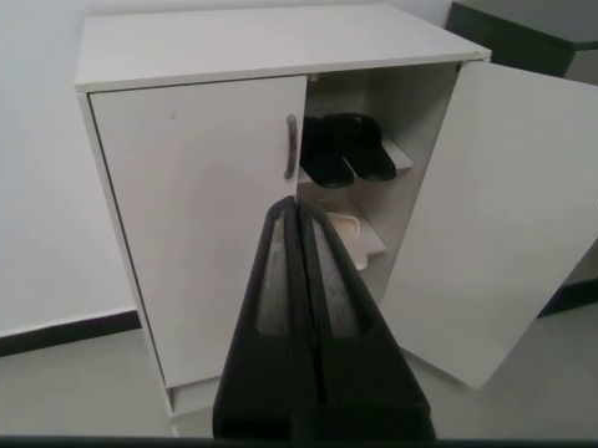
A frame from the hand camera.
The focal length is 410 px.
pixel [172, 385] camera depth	75.6 cm.
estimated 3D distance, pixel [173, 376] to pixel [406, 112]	62.4 cm.
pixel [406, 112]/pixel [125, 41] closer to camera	Pixel [125, 41].
